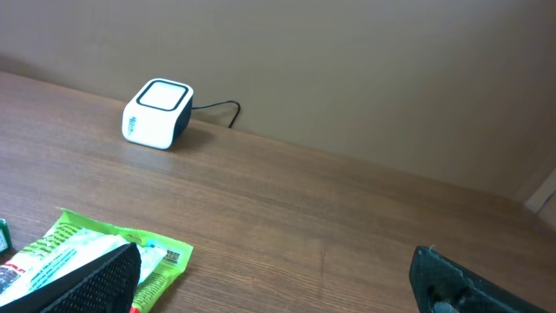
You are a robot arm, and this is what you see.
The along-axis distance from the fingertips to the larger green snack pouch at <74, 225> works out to 5.9 inches.
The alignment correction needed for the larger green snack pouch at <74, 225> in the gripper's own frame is 7.9 inches left and 4.2 inches down.
